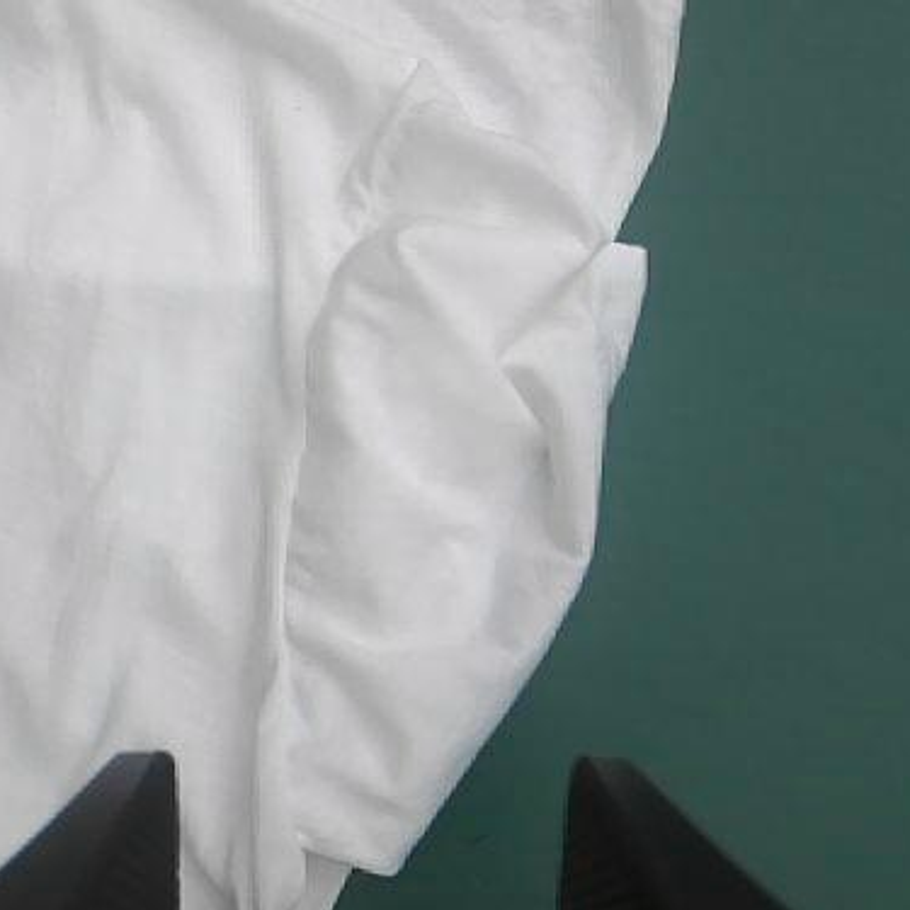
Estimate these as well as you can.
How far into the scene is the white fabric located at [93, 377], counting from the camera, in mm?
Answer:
337 mm.
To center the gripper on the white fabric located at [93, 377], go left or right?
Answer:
Left.
